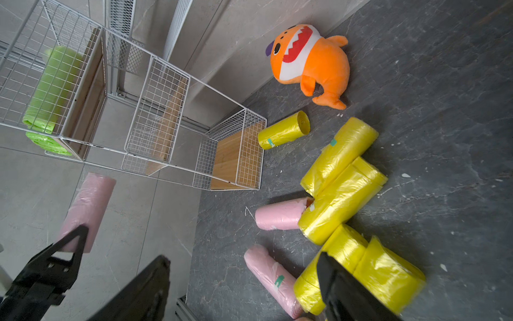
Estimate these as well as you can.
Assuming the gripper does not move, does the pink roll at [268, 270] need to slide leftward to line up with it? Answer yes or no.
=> yes
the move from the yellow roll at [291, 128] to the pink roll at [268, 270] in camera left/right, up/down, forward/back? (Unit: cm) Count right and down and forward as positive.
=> -5.6, 26.3, -4.7
